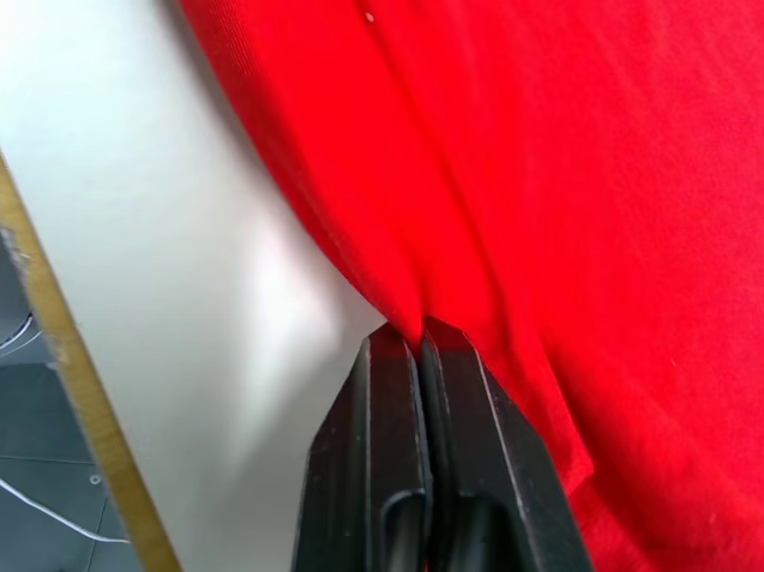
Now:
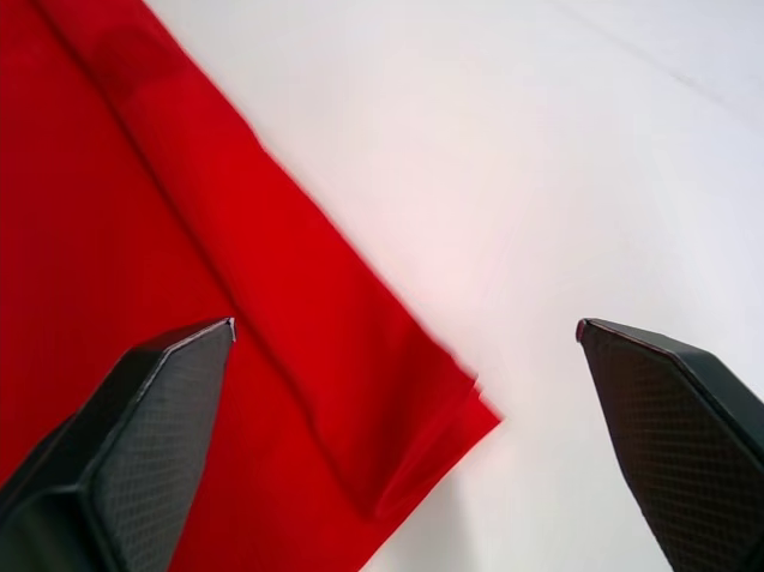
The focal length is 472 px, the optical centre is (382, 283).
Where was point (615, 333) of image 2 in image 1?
on the gripper
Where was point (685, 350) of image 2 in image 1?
on the gripper
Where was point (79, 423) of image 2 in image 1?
on the gripper
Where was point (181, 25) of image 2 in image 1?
out of view
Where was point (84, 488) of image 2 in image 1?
on the gripper
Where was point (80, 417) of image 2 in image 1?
on the gripper
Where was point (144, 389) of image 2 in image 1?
on the gripper
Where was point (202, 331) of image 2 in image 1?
on the gripper
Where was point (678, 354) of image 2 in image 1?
on the gripper
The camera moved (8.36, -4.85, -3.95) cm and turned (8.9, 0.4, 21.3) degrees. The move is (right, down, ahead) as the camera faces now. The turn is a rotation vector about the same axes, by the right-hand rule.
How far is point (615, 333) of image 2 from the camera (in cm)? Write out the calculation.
In image 1: it moves with the camera, so can't triangulate
Depth by eye ≈ 8.7 cm
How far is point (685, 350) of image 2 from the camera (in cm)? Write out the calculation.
In image 1: it moves with the camera, so can't triangulate
Depth by eye ≈ 7.2 cm
